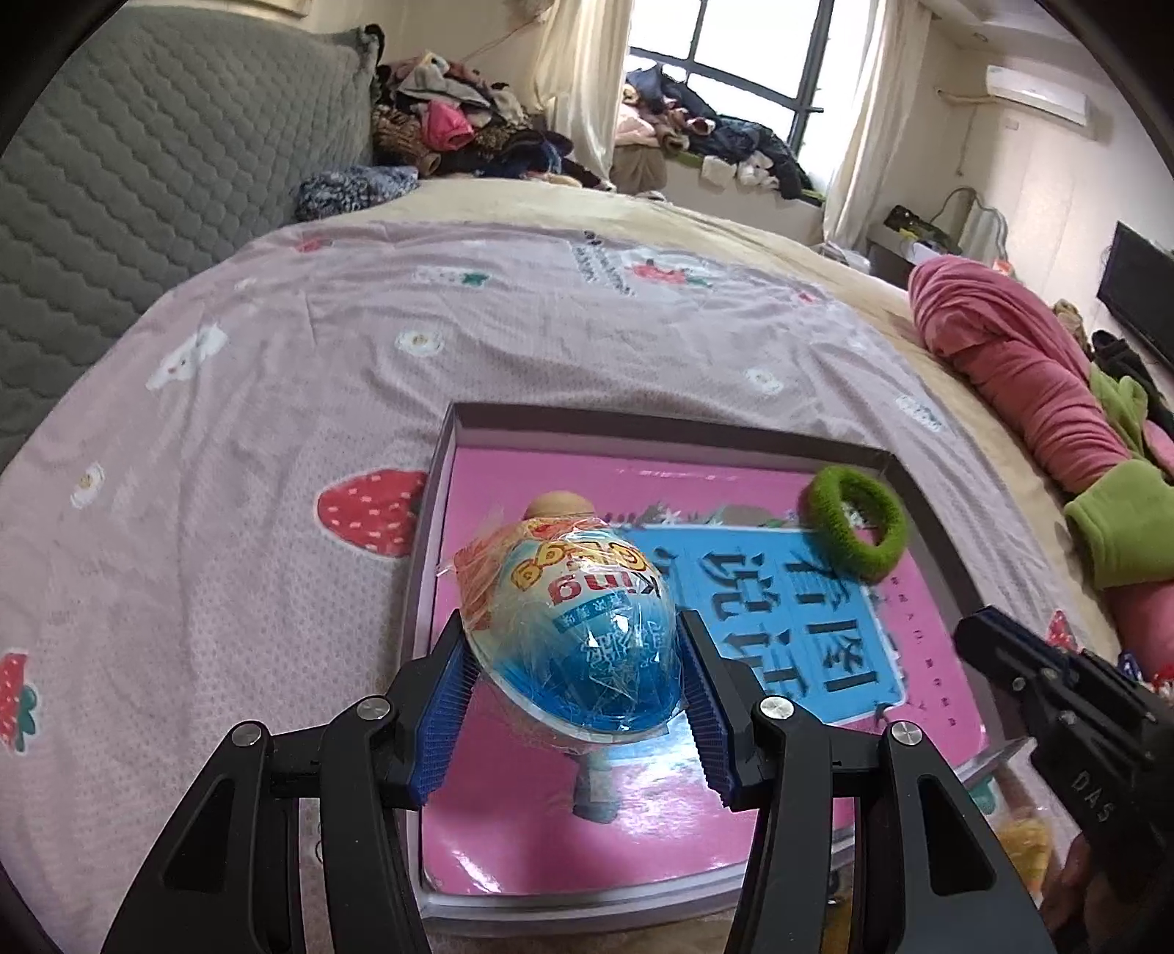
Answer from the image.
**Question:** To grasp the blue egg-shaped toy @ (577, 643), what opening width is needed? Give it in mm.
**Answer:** About 45mm

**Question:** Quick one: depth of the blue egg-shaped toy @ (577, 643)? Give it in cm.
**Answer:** About 8.7cm

